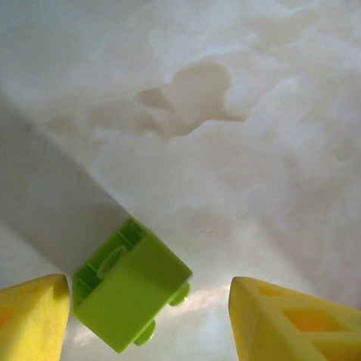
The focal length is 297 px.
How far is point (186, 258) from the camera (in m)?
0.12
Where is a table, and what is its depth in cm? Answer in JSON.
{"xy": [265, 135], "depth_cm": 12.7}
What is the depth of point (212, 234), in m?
0.12
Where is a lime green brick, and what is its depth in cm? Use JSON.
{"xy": [129, 289], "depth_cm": 8.7}
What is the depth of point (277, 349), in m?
0.06
